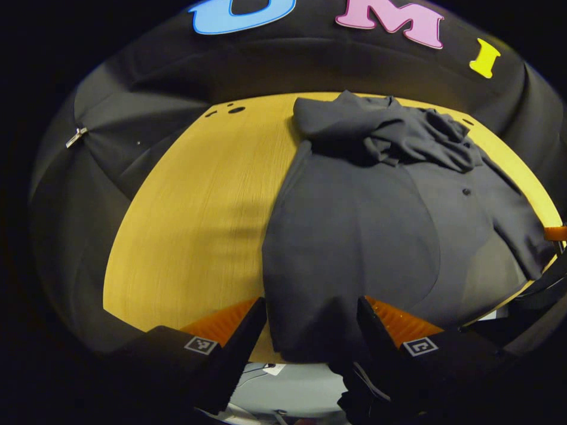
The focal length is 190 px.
(1) For the spot at [408, 103] and the spot at [471, 272], whose distance to the camera is larger?
(A) the spot at [471, 272]
(B) the spot at [408, 103]
Solution: B
(2) which of the spot at [190, 242] and the spot at [313, 255] does the camera see from farther away
(A) the spot at [190, 242]
(B) the spot at [313, 255]
Solution: A
(3) How distant is the spot at [313, 255] from the spot at [190, 242]?
(A) 99 millimeters
(B) 159 millimeters
Solution: B
(4) please estimate depth for the spot at [238, 283]
(A) 289 millimeters
(B) 188 millimeters
Solution: B
(5) Find the depth of the spot at [240, 251].
(A) 212 millimeters
(B) 100 millimeters
(C) 47 millimeters
Solution: A
(6) Distance from the spot at [408, 103] to the spot at [238, 283]?
(A) 521 millimeters
(B) 357 millimeters
(C) 759 millimeters
Solution: C
